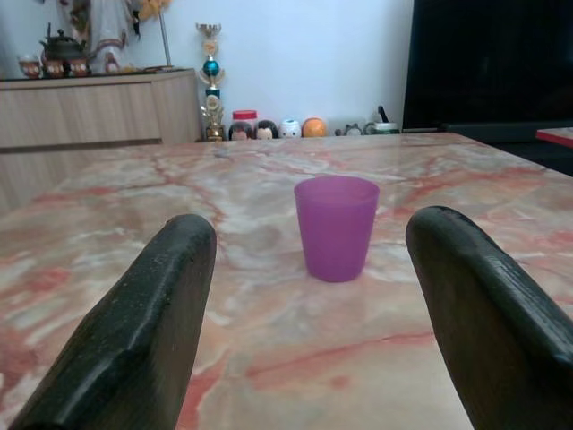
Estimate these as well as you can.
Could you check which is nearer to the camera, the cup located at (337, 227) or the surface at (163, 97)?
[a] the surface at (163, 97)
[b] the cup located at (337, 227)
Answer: [b] the cup located at (337, 227)
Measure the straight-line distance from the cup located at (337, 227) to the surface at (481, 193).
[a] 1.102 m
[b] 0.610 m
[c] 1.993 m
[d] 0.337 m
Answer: [d] 0.337 m
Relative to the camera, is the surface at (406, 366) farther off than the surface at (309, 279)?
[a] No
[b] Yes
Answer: [a] No
